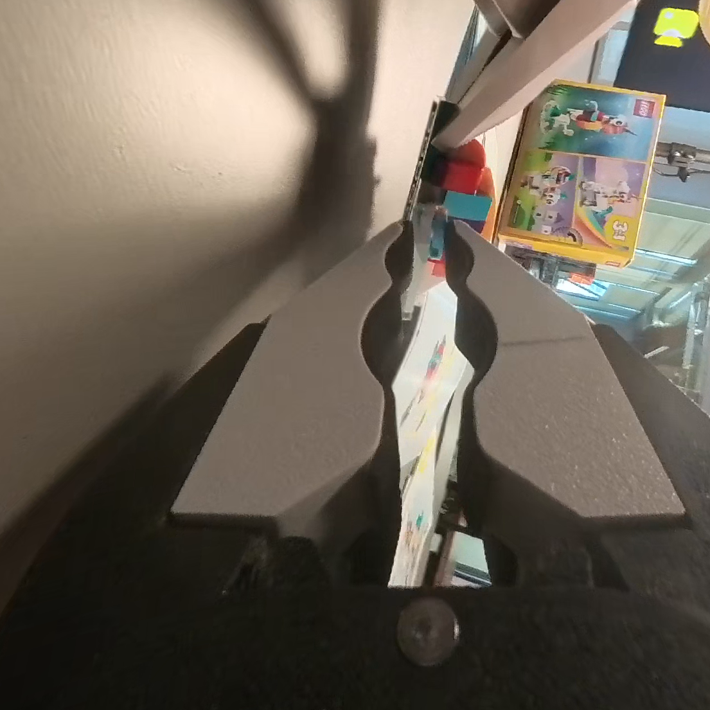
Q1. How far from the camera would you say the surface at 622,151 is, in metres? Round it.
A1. About 0.49 m

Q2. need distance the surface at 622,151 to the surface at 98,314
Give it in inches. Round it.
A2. About 22 in

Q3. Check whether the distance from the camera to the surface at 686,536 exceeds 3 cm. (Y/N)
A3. Y

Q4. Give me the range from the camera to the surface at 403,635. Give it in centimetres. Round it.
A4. About 6 cm

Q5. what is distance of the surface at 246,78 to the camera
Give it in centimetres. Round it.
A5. About 10 cm

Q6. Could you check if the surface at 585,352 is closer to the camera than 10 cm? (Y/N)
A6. Y

